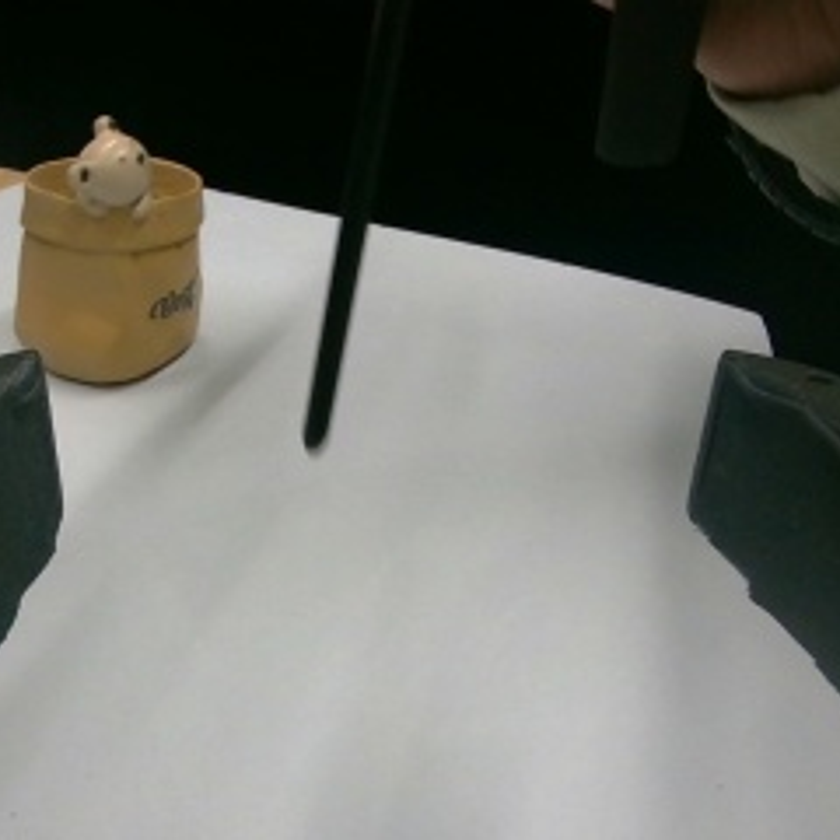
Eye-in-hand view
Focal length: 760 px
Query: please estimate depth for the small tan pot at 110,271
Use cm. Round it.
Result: 30
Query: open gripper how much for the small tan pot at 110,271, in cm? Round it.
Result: 7
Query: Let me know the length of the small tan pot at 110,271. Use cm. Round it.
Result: 10
